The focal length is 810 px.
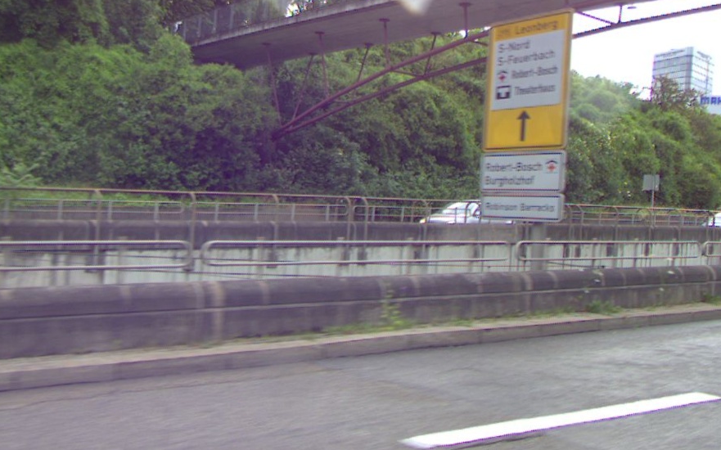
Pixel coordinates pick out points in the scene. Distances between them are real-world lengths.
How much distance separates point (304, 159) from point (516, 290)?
74.3 ft

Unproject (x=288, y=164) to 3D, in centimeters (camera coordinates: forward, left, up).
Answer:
(3325, 303, 240)

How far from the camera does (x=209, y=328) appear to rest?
27.3 feet

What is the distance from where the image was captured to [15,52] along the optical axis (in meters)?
28.7

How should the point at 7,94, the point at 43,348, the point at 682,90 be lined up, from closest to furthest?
the point at 43,348 → the point at 7,94 → the point at 682,90

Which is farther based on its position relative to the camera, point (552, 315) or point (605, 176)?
point (605, 176)

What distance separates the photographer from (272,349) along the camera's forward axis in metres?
8.28

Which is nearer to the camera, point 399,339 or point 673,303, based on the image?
point 399,339

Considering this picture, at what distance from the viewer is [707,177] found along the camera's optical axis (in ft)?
191

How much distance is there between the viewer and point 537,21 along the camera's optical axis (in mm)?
12779

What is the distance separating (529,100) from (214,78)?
1941 cm

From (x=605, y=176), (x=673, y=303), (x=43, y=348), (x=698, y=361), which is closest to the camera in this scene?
(x=43, y=348)

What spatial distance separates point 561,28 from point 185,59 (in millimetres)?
19803

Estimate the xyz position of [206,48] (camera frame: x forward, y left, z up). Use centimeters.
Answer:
(3562, 694, 765)

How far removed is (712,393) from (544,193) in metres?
5.41

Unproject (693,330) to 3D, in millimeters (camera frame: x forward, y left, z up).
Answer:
(11754, -4377, -1355)

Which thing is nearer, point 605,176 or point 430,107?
point 430,107

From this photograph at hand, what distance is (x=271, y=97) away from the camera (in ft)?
123

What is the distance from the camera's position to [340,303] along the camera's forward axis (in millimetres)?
9575

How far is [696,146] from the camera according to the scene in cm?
6553

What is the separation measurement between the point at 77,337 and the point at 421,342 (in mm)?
4181

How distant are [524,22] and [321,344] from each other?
667cm

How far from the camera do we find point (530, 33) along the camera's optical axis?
12833 millimetres
